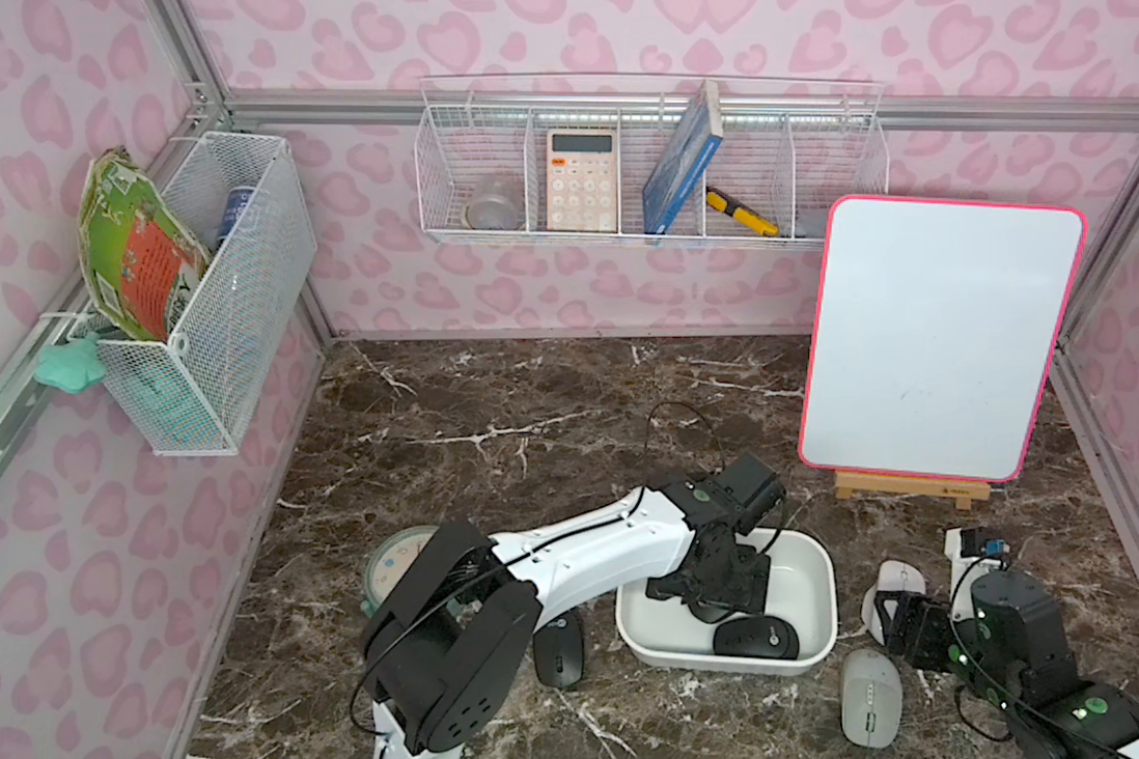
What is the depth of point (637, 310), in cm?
124.6
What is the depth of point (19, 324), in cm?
69.0
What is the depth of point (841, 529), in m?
1.01
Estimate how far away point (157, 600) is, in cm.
87.7
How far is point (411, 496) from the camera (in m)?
1.04
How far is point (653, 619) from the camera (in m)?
0.92
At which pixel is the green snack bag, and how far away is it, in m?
(139, 256), 0.757 m
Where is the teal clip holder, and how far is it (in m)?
(82, 369), 0.638 m
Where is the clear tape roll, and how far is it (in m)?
(487, 213), 0.992 m
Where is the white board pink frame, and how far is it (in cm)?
(934, 334), 92.4 cm
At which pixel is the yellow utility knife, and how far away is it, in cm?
(719, 200), 100.2 cm
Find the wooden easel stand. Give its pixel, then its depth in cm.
(846, 482), 101.5 cm
